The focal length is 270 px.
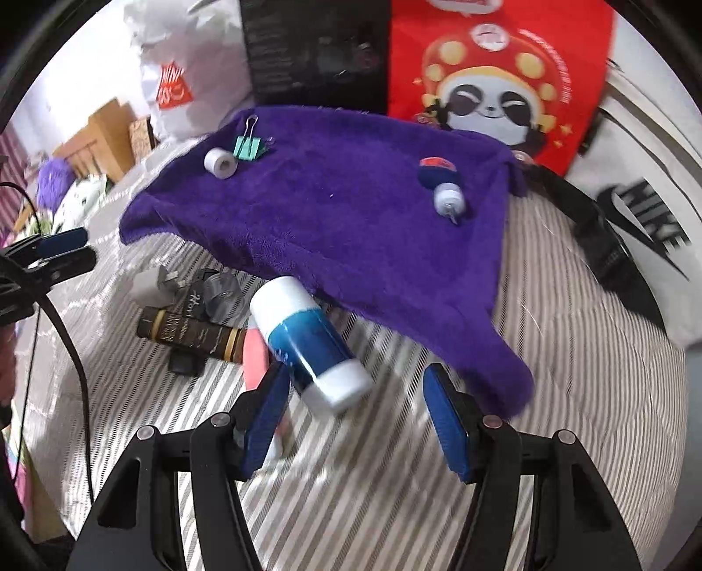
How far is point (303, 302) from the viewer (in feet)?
0.460

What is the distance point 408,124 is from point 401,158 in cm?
4.0

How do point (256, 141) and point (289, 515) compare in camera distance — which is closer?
point (289, 515)

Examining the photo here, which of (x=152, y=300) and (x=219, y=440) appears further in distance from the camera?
(x=152, y=300)

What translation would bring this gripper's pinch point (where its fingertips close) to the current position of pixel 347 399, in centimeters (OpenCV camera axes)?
(-0.5, 1.0, -1.1)

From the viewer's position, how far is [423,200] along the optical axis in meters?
0.219

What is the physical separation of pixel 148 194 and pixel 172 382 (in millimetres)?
199

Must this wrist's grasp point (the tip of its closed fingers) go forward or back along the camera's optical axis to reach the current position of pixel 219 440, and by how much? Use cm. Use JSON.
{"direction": "back", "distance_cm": 6.7}

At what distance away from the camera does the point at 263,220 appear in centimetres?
21.2

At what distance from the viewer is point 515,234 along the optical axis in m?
0.208

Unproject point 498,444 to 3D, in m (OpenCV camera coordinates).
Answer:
(0.041, 0.042, 0.062)

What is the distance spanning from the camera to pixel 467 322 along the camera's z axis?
0.125 meters

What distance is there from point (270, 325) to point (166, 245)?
17.5 centimetres

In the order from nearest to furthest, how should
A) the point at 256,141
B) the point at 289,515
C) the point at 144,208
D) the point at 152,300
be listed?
the point at 289,515 → the point at 152,300 → the point at 144,208 → the point at 256,141

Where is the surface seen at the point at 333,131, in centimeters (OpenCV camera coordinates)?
(-2.8, -19.5, 27.3)

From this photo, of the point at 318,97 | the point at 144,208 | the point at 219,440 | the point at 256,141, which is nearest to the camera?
the point at 219,440

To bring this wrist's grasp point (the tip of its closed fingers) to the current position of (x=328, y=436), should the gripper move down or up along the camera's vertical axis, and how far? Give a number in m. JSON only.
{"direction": "down", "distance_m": 0.040}

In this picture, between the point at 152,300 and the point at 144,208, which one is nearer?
the point at 152,300

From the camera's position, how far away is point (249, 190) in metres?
0.235

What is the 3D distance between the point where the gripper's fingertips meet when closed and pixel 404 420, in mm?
41

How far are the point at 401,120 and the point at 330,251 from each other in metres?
0.179

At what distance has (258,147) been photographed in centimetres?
25.7

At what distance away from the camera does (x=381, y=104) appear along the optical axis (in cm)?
27.3

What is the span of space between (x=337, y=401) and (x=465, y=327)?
0.071 meters

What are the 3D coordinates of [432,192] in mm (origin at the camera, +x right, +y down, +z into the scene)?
(69, -96, 225)

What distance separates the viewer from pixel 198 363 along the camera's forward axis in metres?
0.153

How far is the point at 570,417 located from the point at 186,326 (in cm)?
26.3
